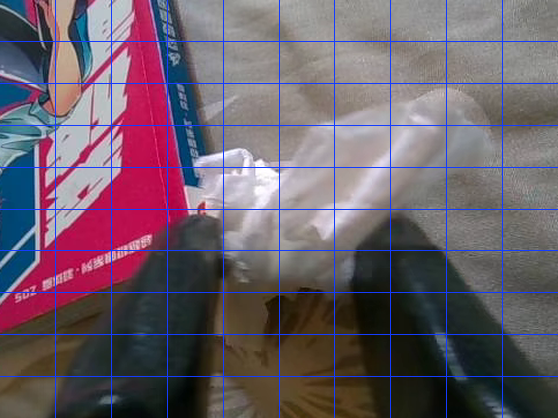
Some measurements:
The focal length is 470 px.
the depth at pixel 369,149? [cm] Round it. 10cm
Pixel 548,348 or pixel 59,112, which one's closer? pixel 548,348
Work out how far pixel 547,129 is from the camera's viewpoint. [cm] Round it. 11cm
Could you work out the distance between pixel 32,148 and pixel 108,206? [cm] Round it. 4cm
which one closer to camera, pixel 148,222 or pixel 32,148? pixel 148,222
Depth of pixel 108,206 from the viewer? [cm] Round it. 13cm
